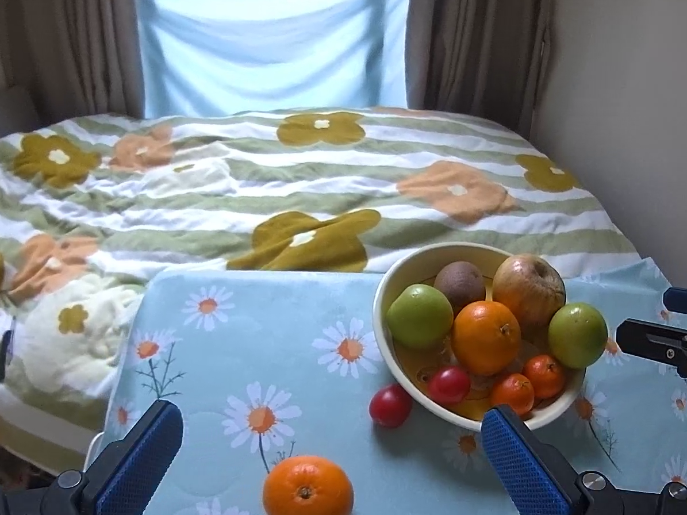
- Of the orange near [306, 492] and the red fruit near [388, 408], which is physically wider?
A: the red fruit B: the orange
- B
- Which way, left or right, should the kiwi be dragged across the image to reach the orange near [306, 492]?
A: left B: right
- A
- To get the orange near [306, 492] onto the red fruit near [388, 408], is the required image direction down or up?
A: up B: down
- A
